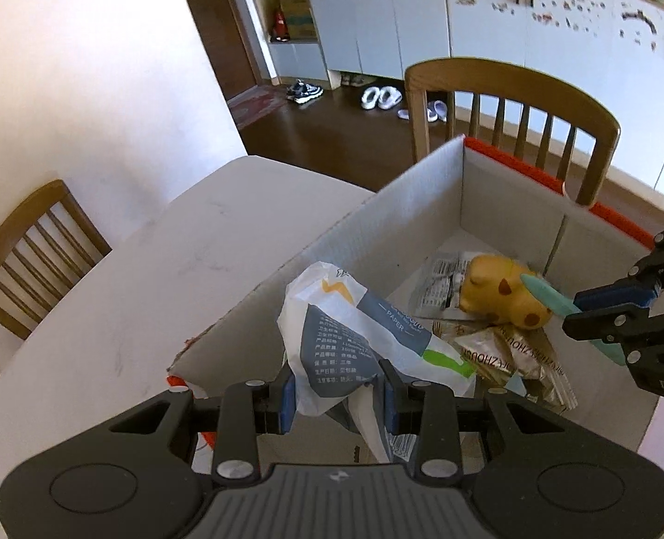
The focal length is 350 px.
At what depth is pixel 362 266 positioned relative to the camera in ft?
0.80

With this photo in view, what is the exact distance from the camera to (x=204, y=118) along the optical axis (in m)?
1.04

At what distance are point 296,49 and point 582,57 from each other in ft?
6.23

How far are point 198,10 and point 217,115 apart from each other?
1.75 m

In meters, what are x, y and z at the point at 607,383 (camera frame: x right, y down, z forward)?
(0.209, 0.084, 0.194)

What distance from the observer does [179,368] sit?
0.17 m

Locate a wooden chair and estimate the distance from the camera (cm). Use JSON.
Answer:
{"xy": [513, 83], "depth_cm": 52.9}

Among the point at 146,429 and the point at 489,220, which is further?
the point at 489,220

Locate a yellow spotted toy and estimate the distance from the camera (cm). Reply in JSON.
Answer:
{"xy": [504, 290], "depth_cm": 21.6}

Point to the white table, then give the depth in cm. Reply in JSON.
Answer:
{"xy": [146, 262], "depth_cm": 39.3}

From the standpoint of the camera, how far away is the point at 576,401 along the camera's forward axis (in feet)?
0.61

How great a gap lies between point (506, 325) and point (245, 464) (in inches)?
8.55

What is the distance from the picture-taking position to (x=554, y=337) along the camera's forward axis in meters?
0.23

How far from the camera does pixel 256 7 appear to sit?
6.746ft

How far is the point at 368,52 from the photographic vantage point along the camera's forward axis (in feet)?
6.05

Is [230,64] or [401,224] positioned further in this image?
[230,64]

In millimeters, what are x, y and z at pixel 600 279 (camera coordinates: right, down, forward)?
(209, 5, 214)

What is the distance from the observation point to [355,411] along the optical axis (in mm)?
129

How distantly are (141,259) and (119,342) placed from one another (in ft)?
0.39

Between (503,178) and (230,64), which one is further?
(230,64)
